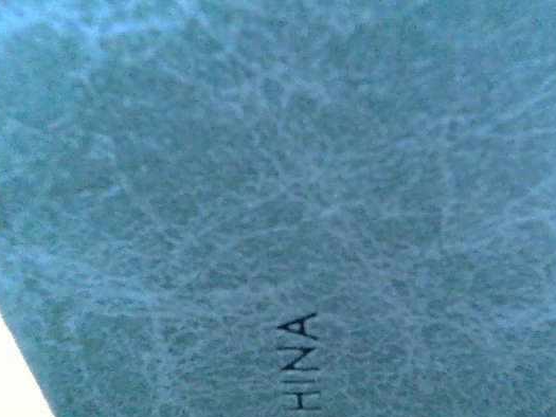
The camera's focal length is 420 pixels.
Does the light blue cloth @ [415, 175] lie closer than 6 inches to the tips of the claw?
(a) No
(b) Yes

(b)

